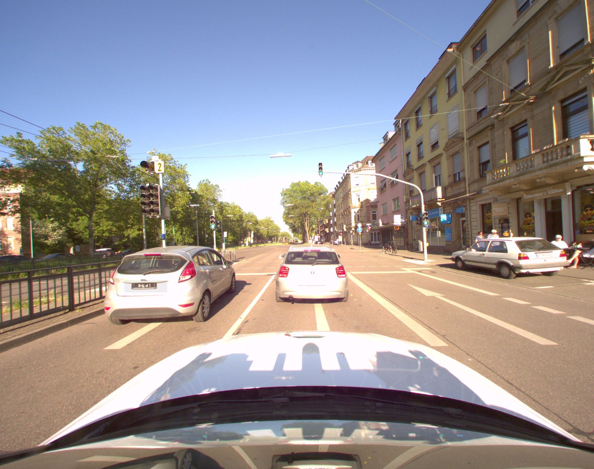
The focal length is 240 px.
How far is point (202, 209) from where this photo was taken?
200 ft

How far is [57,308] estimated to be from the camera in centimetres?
525

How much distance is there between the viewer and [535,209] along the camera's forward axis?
11.5 meters

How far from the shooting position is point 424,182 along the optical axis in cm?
2209

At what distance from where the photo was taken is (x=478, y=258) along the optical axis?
9.64m

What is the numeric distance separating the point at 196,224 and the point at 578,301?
61068 millimetres

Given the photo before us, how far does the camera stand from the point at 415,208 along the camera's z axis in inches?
897

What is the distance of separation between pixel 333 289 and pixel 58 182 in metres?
37.2

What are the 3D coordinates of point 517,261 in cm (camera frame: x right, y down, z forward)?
(744, 91, 792)

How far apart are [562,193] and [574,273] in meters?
3.89

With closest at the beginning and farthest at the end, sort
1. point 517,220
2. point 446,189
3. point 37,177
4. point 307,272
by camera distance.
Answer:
point 307,272, point 517,220, point 446,189, point 37,177

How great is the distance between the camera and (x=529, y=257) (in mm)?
7743

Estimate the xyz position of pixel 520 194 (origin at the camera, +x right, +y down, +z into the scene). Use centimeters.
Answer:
(1148, -203, 1216)

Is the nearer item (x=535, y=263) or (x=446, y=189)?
(x=535, y=263)

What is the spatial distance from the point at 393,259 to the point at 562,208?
896 cm

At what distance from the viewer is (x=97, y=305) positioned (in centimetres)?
553

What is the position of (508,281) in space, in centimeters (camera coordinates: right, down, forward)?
(713, 158, 793)

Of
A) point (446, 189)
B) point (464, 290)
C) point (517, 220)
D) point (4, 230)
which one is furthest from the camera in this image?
point (4, 230)

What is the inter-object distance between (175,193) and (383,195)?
126ft

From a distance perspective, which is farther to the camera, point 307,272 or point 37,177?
point 37,177

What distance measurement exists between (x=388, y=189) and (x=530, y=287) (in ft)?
82.4

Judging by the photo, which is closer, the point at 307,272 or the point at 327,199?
the point at 307,272

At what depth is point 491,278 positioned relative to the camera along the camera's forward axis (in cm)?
861
